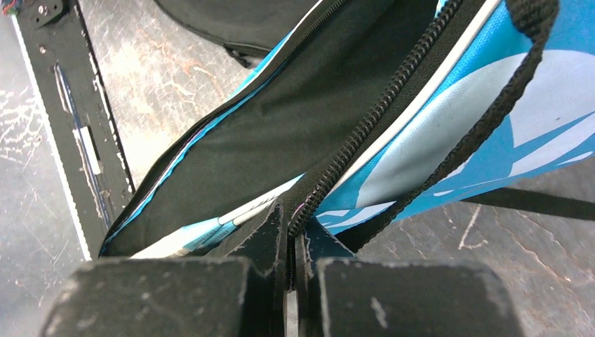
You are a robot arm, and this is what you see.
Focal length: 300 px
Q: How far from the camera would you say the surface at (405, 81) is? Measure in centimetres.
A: 10.1 cm.
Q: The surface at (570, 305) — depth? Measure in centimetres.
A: 26.3 cm.
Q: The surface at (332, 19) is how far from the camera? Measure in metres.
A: 0.272 m.
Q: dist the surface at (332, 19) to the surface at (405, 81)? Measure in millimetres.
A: 202 mm.
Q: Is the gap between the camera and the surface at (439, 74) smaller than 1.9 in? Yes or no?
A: No.
